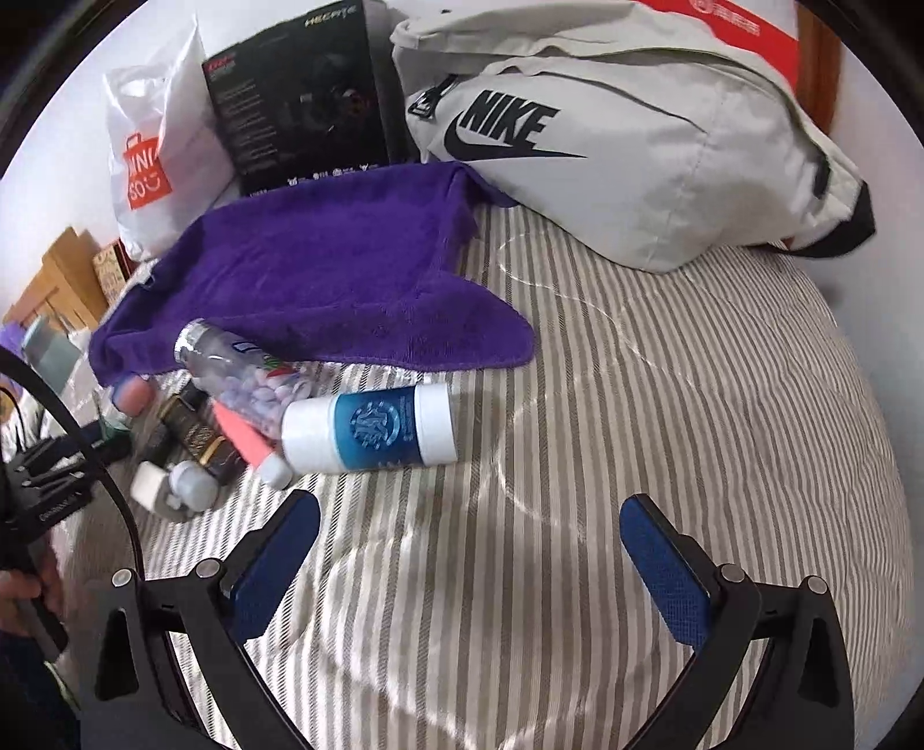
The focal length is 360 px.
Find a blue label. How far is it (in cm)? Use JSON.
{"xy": [373, 423], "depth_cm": 13.9}
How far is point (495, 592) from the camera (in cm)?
12.8
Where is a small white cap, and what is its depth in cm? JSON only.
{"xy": [309, 446], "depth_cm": 13.9}
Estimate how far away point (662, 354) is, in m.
0.19
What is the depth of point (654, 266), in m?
0.22
